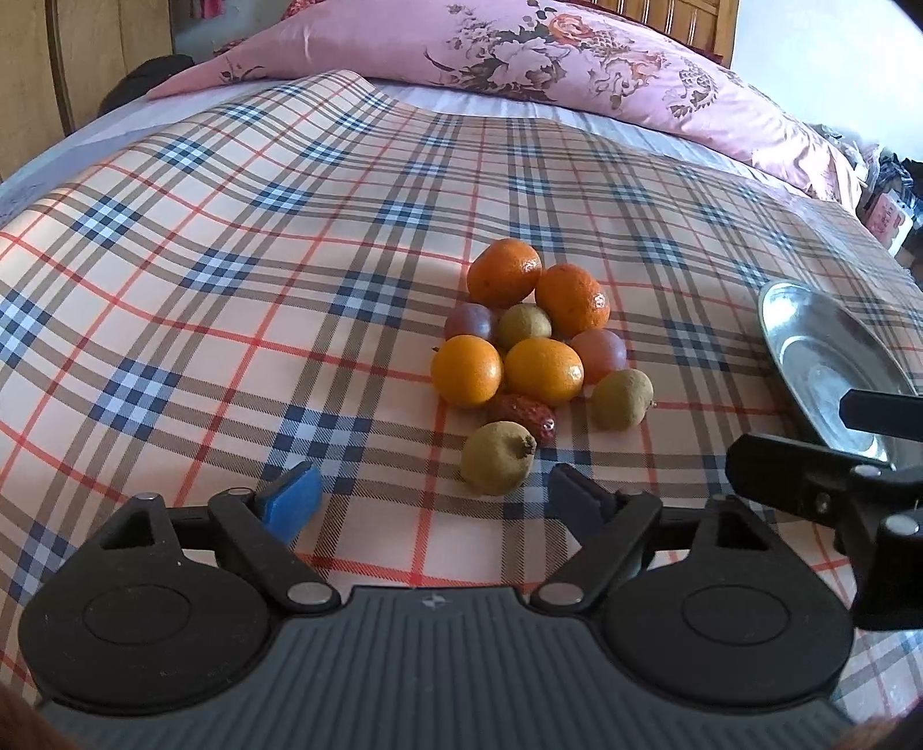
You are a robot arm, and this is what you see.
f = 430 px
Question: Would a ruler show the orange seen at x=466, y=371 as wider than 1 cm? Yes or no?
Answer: yes

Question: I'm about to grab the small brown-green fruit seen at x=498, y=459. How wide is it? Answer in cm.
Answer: 2.7 cm

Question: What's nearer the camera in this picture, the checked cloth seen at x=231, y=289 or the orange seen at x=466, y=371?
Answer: the orange

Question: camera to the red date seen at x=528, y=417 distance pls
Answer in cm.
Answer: 17.8 cm

